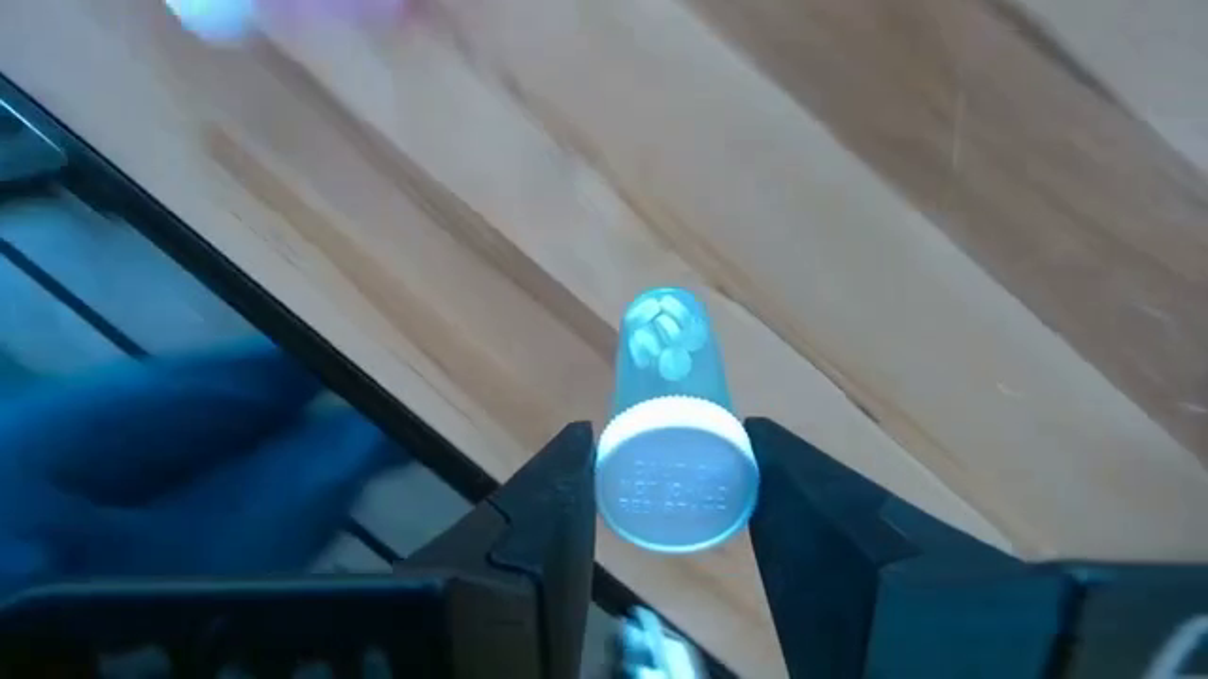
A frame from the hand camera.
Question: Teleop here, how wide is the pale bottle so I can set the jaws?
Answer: 20 mm

